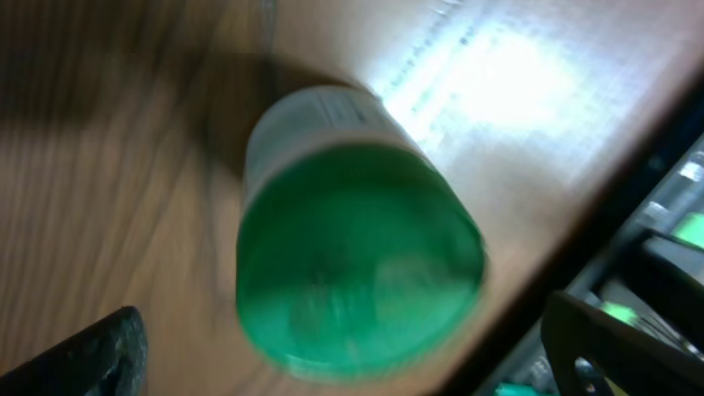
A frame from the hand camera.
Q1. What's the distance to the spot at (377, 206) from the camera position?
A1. Approximately 8.5 centimeters.

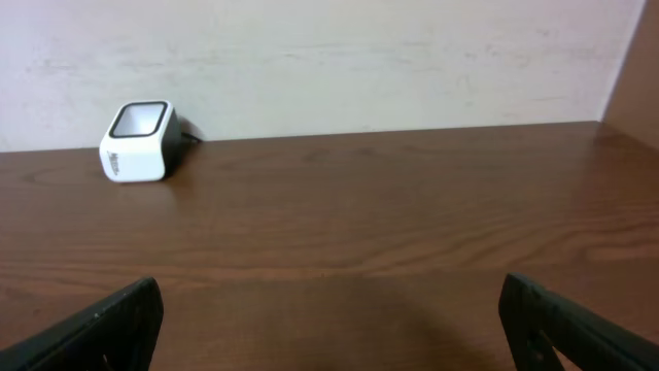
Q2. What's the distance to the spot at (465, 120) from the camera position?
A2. Approximately 59.4 centimeters.

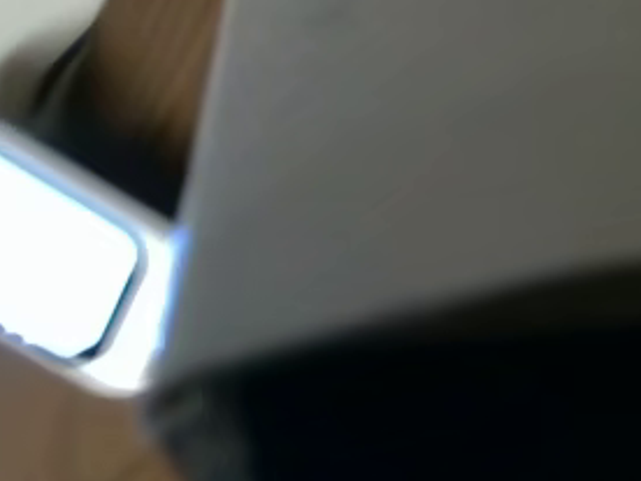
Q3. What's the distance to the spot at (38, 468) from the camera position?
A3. Approximately 48.1 centimeters.

